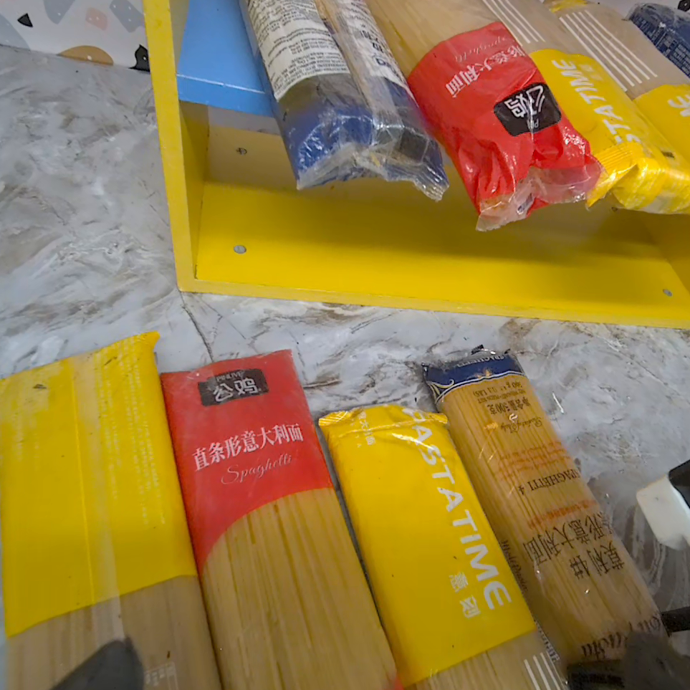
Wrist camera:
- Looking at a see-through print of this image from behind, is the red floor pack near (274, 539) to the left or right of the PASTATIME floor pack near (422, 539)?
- Right.
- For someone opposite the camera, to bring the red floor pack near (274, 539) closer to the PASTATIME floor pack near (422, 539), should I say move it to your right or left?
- Left.
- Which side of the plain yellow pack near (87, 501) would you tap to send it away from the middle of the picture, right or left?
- Right.
